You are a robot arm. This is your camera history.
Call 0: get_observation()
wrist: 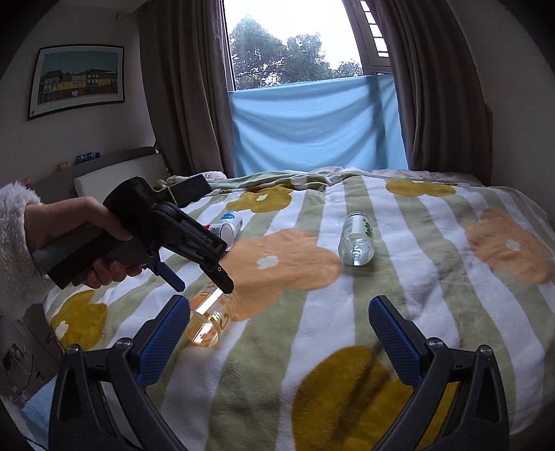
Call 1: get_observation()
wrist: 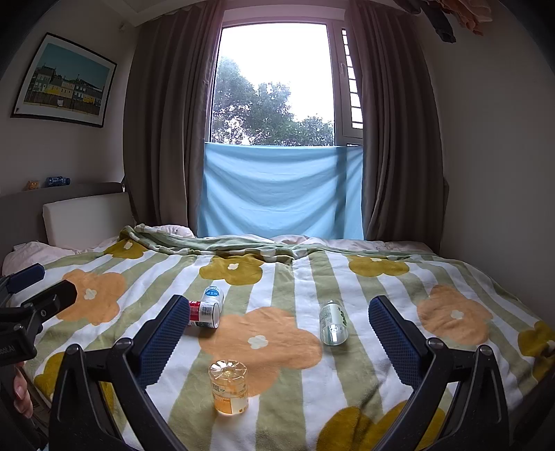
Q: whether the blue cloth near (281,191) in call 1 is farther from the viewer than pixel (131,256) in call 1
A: yes
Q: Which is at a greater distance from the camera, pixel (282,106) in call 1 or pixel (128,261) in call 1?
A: Pixel (282,106) in call 1 is farther.
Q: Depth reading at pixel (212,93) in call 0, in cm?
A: Close to 100.3 cm.
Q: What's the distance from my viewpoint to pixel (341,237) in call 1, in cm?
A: Depth: 138.3 cm.
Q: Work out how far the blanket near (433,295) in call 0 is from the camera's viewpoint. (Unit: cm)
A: 23.1 cm from the camera.
